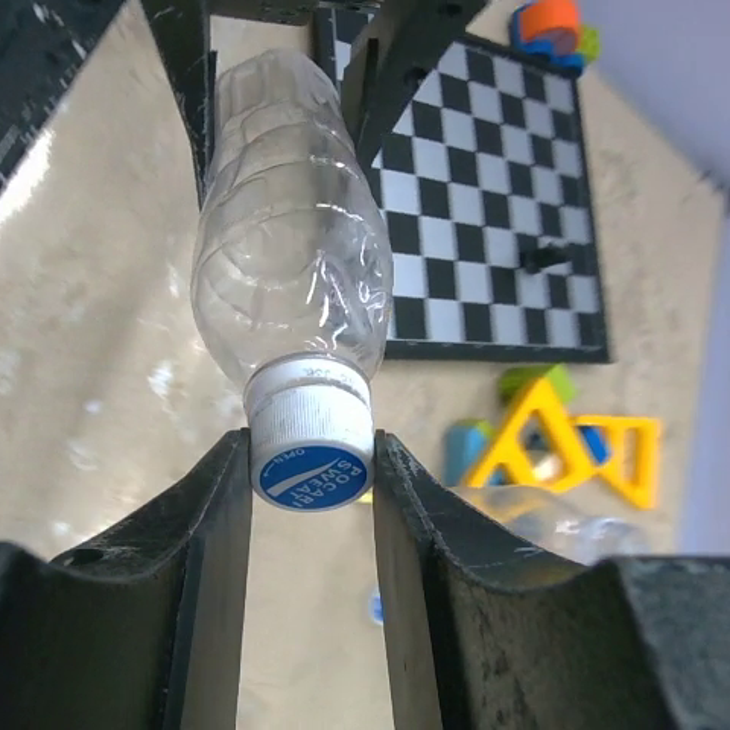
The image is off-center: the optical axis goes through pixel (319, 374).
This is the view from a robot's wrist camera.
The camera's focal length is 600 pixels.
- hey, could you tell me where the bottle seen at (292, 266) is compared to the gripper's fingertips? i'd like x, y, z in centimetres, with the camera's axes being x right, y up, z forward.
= (-0.6, 4.6, 0.9)
